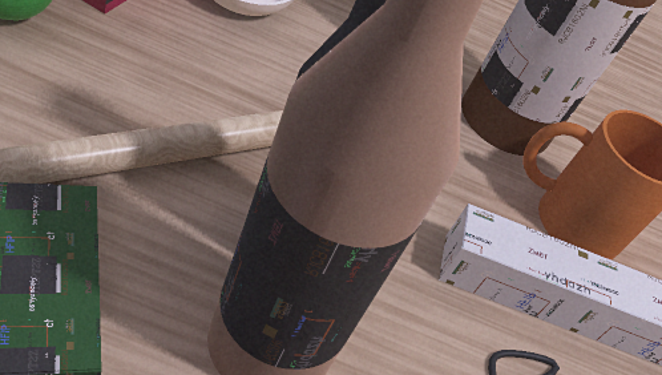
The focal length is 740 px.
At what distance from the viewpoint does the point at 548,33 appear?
21.97 inches

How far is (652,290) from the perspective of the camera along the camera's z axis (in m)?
0.52

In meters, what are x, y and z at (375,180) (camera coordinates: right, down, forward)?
(0.017, -0.003, 0.282)

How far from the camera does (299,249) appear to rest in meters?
0.32

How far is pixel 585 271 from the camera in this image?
507mm

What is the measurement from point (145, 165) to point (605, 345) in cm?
34.6

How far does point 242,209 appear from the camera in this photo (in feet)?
1.65

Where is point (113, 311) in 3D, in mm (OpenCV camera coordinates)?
(-125, 72, 423)

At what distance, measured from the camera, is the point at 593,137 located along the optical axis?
54.4 centimetres

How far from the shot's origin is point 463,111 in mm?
651

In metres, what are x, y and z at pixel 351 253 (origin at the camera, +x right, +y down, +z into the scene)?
(0.009, 0.028, 0.313)

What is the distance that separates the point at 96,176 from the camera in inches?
19.07

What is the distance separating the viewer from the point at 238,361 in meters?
0.40
